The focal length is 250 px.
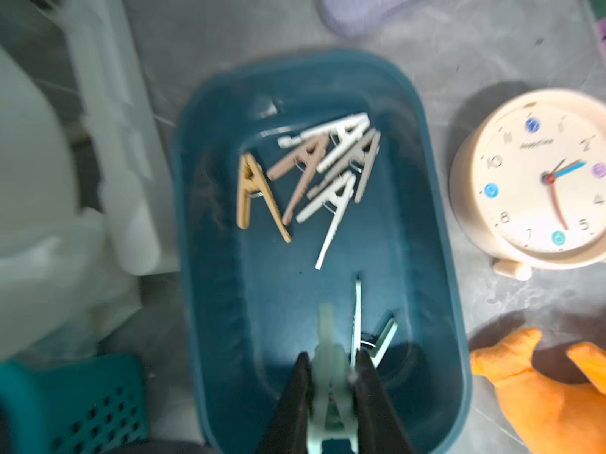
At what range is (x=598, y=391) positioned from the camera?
0.517ft

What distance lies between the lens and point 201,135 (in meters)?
0.189

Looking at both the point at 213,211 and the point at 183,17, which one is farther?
the point at 183,17

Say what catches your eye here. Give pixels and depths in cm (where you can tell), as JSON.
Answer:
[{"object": "cream clock", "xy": [545, 181], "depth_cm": 17.0}, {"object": "dark blue tub", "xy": [278, 299], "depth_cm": 22.0}, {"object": "pale green clothespin", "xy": [328, 353]}]

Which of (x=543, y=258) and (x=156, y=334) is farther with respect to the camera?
(x=156, y=334)

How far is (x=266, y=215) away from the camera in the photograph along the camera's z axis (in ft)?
0.741

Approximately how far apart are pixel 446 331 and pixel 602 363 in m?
0.109

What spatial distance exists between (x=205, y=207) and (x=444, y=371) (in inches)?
7.78

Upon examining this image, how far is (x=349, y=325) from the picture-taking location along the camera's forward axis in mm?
209

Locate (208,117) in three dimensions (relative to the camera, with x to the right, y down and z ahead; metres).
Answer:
(-0.065, -0.073, 0.186)

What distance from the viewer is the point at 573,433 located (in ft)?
0.486

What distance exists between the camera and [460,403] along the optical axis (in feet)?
0.462

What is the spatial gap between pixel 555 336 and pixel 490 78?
0.208m

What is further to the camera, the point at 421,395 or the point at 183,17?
the point at 183,17

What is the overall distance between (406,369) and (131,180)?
0.824 feet

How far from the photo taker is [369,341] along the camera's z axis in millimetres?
206

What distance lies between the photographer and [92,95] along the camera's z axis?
21.0 centimetres

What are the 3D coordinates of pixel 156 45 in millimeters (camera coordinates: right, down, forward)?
(-137, -161, 253)
